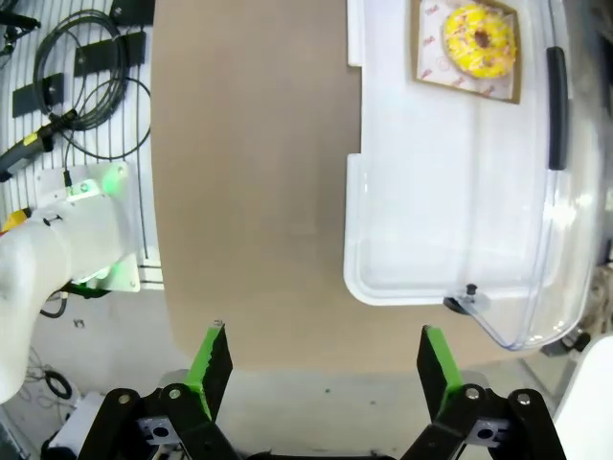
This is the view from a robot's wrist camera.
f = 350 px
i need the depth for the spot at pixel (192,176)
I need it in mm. 401 mm
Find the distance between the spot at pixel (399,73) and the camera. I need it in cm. 36.0 cm
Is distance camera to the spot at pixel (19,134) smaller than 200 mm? Nope
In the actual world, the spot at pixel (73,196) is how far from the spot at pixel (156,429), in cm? 52.6 cm
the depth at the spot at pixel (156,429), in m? 0.089 m
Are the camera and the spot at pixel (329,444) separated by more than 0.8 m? Yep
